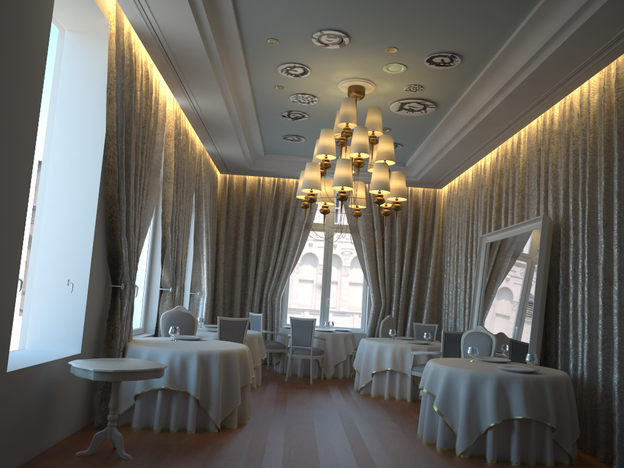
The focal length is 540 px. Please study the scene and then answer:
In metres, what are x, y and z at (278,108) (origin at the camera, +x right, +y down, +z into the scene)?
(-0.52, -1.94, 8.33)

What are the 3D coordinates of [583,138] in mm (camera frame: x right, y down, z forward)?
(3171, -1121, 6312)

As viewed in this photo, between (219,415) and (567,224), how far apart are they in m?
4.65

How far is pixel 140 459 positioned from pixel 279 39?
4.52 meters

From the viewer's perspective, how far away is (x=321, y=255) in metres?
18.8

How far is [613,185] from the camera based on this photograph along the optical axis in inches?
219

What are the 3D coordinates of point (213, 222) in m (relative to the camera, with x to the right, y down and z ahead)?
(-2.06, -0.25, 11.29)

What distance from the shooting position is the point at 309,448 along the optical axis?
5216mm

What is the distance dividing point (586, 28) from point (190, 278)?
7.95 m

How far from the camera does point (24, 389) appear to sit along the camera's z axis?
13.8 ft

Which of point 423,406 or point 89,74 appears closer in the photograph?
point 89,74

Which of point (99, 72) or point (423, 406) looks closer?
point (99, 72)

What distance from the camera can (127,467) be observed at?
14.3 ft

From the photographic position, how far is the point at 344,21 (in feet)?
18.4

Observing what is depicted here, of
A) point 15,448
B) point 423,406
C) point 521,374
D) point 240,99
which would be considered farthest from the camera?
point 240,99

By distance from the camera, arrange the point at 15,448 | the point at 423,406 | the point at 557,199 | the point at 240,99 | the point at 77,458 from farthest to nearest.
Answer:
1. the point at 240,99
2. the point at 557,199
3. the point at 423,406
4. the point at 77,458
5. the point at 15,448

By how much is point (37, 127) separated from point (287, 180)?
8.22 m

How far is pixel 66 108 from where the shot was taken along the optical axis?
556 centimetres

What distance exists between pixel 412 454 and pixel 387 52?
436cm

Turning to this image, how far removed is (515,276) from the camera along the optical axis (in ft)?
24.0

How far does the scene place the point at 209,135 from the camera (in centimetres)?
914

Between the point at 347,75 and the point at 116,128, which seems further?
the point at 347,75

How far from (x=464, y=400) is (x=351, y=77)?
13.6 ft
